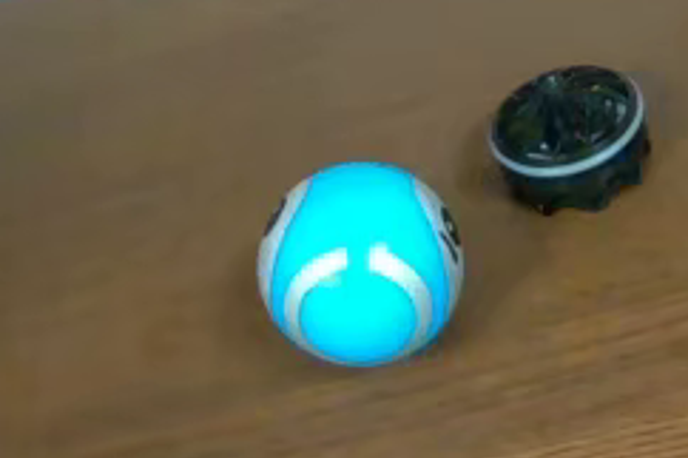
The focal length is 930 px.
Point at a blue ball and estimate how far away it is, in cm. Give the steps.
Pixel: (359, 265)
Edges: (361, 163), (361, 365)
Size in the image = 365 − 163 = 202 px
True size ≈ 5.7 cm
Distance = focal length × true size / size in the image = 930 × 5.7 / 202 = 26.2 cm
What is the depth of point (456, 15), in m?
0.42
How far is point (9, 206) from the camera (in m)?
0.42
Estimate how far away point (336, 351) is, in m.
0.26
